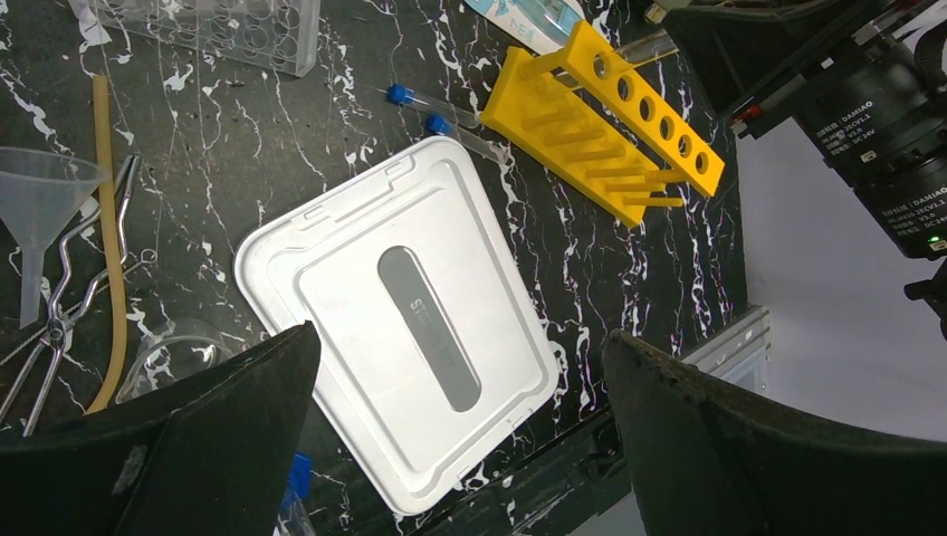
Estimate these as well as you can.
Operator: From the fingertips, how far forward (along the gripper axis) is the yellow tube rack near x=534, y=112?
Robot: about 32.2 centimeters
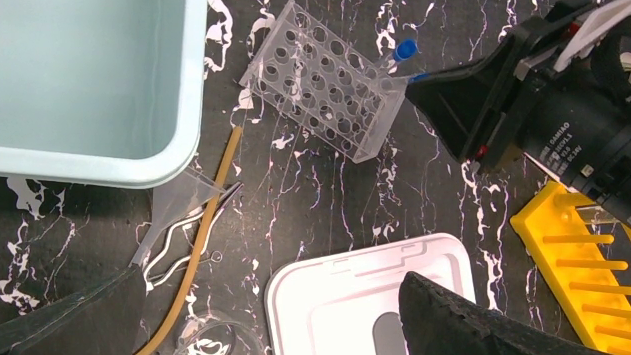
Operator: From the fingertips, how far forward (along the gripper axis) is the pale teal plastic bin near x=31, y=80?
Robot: about 20.6 centimeters
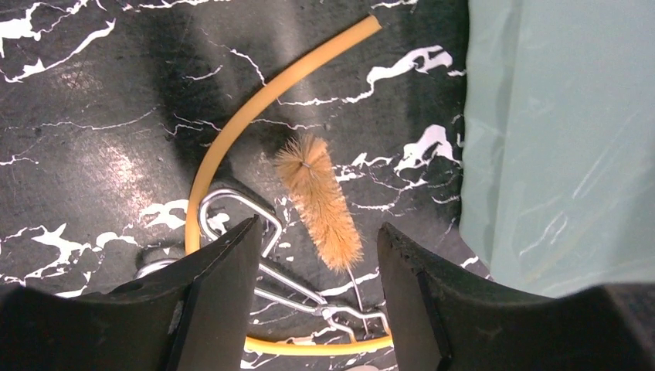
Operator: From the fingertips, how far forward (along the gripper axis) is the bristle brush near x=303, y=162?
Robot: about 4.1 centimeters
